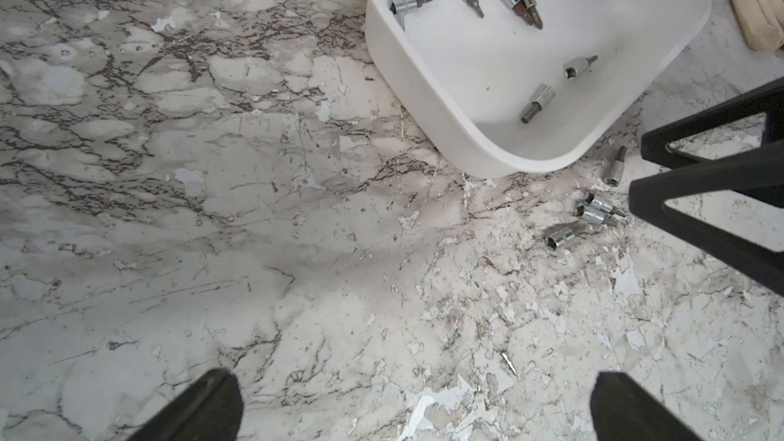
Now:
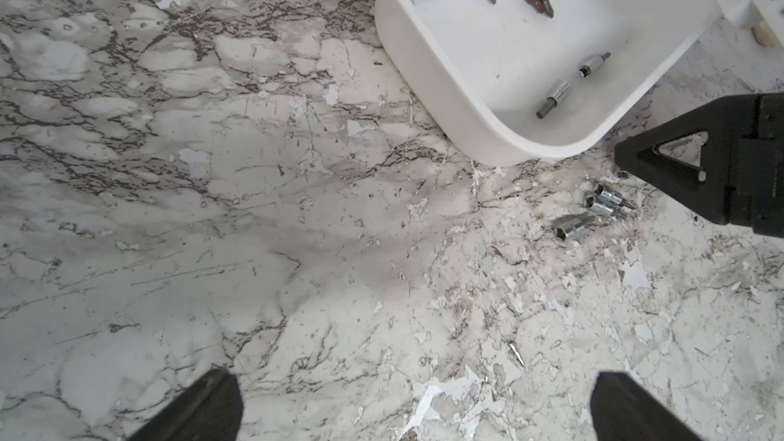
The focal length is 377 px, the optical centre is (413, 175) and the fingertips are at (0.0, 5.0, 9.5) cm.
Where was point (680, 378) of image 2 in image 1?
[673, 383]
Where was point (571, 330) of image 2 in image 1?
[563, 338]
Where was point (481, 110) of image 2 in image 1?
[466, 126]
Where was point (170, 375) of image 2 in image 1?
[167, 391]
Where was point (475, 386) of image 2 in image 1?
[468, 395]
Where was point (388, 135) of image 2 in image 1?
[380, 149]
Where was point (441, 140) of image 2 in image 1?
[432, 153]
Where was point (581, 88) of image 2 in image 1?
[570, 97]
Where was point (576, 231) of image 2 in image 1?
[567, 240]
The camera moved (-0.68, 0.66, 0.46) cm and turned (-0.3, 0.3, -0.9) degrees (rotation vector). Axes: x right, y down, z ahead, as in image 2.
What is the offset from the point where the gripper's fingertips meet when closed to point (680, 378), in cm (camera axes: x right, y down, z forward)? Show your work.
Same point in image 1: (673, 383)
Lens distortion: small
Corrected for the turn = (673, 383) rotated by (0.3, -0.3, 0.9) degrees = (666, 384)
Disparity in x = 666 - 680 = -14 px
Pixels from centre = 666 - 413 = 253 px
Depth = (focal length · move right - pixels from centre · move ahead) / disparity = (377 · (-0.68) - 253 · 0.46) / (-14) = (-256.36 - 116.38) / (-14) = -372.74 / (-14) = 26.6 cm
Right of the camera ≈ 18.9 cm
Down from the camera ≈ 13.4 cm
From the fingertips = (right, down, depth) - fingertips = (18.9, 13.4, 26.6) - (0.0, 5.0, 9.5) = (18.9, 8.4, 17.1) cm
Between the fingers? no
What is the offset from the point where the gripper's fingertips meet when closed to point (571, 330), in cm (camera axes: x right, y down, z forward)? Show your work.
Same point in image 1: (563, 338)
Lens distortion: small
Corrected for the turn = (563, 338) rotated by (0.3, -0.3, 0.9) degrees = (558, 338)
Disparity in x = 558 - 571 = -13 px
Pixels from centre = 558 - 413 = 145 px
Depth = (focal length · move right - pixels from centre · move ahead) / disparity = (377 · (-0.68) - 145 · 0.46) / (-13) = (-256.36 - 66.7) / (-13) = -323.06 / (-13) = 24.9 cm
Right of the camera ≈ 10.4 cm
Down from the camera ≈ 9.6 cm
From the fingertips = (right, down, depth) - fingertips = (10.4, 9.6, 24.9) - (0.0, 5.0, 9.5) = (10.4, 4.6, 15.4) cm
Between the fingers? no
